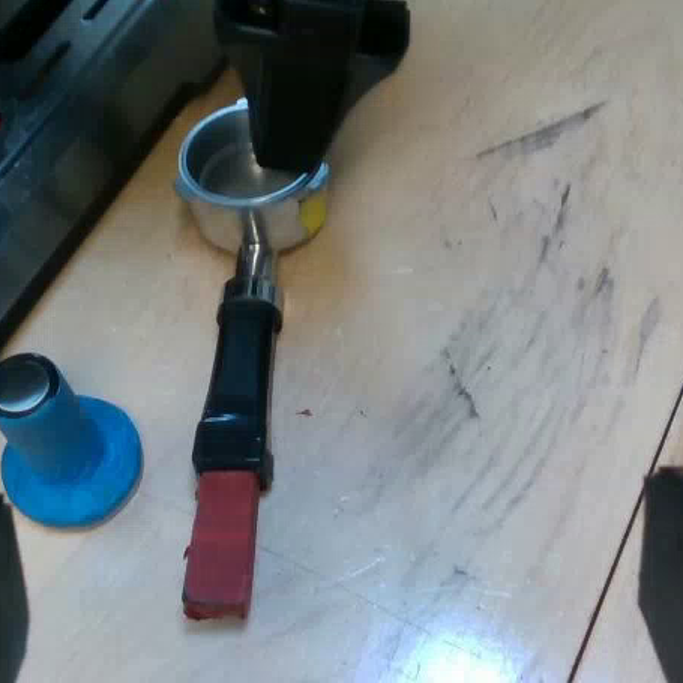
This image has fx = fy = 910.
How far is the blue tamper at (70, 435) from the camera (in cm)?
32.4
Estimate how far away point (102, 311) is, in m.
0.381
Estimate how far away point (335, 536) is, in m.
0.329
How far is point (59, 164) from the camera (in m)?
0.359
